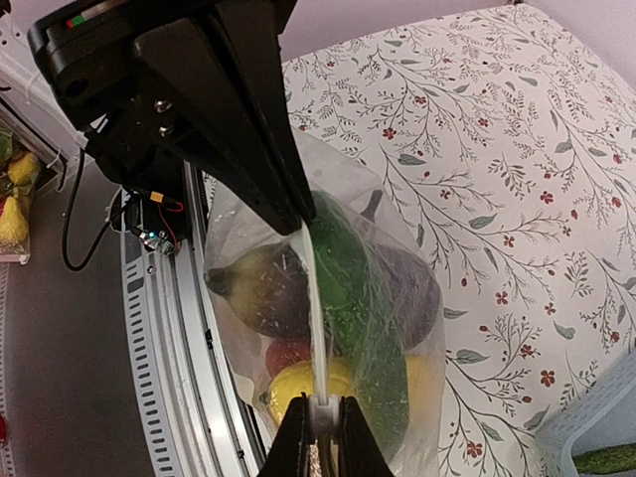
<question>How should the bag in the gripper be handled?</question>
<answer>Grip its top edge firmly and lift it slowly so it doesn't tear or spill.</answer>
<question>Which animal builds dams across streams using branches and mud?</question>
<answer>The beaver</answer>
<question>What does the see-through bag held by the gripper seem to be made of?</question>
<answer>Thin clear plastic</answer>
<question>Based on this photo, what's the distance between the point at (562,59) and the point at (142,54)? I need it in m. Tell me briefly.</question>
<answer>Roughly 0.620 m.</answer>
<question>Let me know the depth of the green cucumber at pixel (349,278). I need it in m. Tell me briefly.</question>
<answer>That's 0.126 m.</answer>
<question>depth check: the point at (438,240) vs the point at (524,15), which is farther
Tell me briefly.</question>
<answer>I think the point at (524,15).</answer>
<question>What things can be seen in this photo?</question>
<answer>There is a black gripper, a clear bag of dark purple, green, yellow and red produce, a floral cloth, a metal rail, some wires and a pale blue container.</answer>
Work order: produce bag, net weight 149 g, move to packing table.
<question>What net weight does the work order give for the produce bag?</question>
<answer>The work order gives a net weight of 149 g.</answer>
